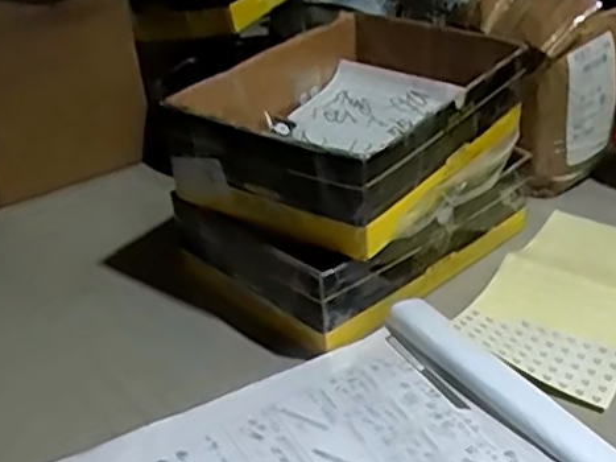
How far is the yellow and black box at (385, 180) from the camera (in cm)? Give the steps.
Edges: (163, 120), (520, 120)
Physical size ≈ 28.6 cm
Size in the image = 520 − 163 = 357 px
Focal length ≈ 750 px
Depth = focal length × physical size ÷ size in the image = 750 × 28.6 ÷ 357 = 60.1 cm
